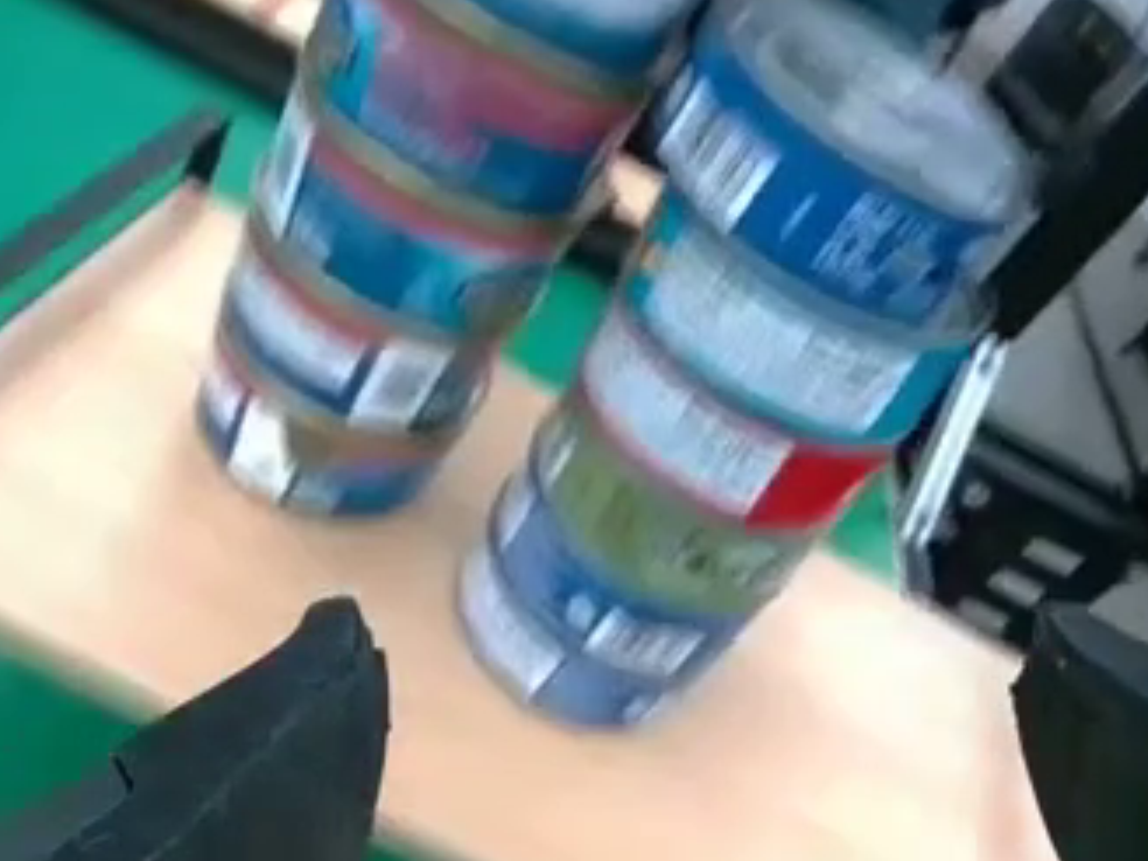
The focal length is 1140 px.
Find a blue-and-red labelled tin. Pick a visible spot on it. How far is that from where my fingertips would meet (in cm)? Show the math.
Where the fingertips would meet: at (701, 669), depth ≈ 11.0 cm
Blue-and-red labelled tin: at (845, 159), depth ≈ 22.4 cm
Ahead = object depth − fingertip depth = 22.4 − 11.0 = 11.4 cm
Right of the fingertips ≈ 3.9 cm
Down from the fingertips ≈ -8.1 cm
Distance = √(ahead² + right² + down²) = √(11.4² + 3.9² + (-8.1)²) = 14.5 cm
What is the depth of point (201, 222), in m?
0.41
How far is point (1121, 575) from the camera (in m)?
0.90
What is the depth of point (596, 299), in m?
0.78
